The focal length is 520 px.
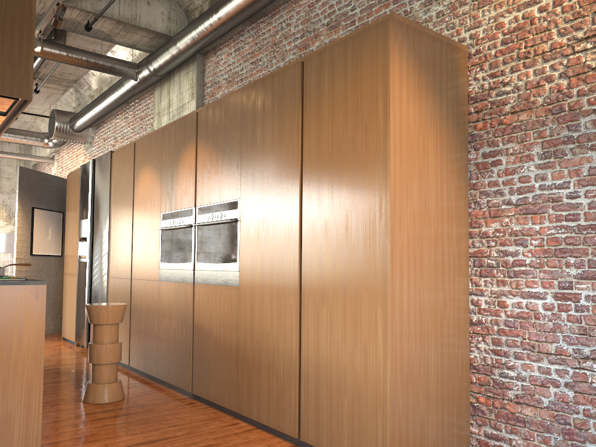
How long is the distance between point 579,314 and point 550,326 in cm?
20

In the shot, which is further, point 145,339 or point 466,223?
point 145,339

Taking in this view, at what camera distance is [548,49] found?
343 centimetres

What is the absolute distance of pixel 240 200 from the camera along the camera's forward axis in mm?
4677

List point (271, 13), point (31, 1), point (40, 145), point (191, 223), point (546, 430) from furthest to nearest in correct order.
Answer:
1. point (40, 145)
2. point (271, 13)
3. point (191, 223)
4. point (31, 1)
5. point (546, 430)

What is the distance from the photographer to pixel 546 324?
3.36 meters

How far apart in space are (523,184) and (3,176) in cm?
1600

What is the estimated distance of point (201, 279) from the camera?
17.1 feet

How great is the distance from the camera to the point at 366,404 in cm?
336

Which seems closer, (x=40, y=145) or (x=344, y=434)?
(x=344, y=434)

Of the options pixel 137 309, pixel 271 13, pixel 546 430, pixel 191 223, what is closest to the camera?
pixel 546 430

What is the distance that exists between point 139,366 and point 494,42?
17.2ft

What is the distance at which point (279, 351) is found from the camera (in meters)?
4.13

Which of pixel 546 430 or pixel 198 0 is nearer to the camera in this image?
pixel 546 430

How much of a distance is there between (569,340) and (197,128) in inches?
156

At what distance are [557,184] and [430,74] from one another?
44.2 inches

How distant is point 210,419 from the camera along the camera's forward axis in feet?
15.2

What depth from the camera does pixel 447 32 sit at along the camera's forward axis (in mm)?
4081

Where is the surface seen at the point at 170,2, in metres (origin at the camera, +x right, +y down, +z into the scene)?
(-1.83, -3.42, 7.42)

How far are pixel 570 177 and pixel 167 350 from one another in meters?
4.36

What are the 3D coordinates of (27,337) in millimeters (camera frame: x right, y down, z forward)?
(-1811, 655, 3457)

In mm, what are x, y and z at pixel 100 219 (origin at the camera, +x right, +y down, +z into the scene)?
(-2955, -315, 7738)

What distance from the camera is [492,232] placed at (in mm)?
3709
